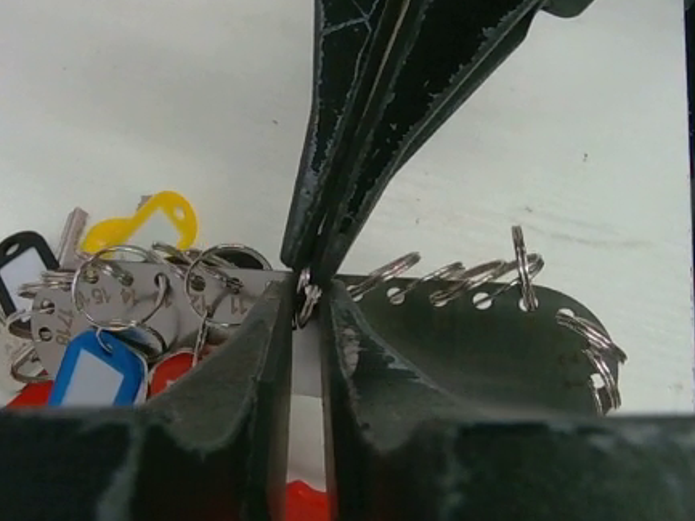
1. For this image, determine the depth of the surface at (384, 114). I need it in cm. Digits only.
10.6
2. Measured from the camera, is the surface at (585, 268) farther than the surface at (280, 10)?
no
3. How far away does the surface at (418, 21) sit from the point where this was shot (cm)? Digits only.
9.5
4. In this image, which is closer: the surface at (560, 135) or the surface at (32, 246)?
surface at (32, 246)
